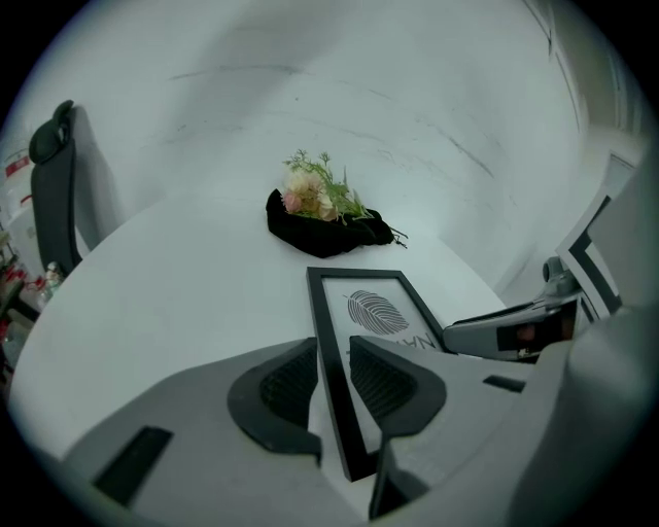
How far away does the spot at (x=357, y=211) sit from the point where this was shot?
12.8 in
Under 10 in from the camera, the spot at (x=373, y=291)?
yep
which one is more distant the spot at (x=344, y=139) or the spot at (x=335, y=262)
the spot at (x=344, y=139)
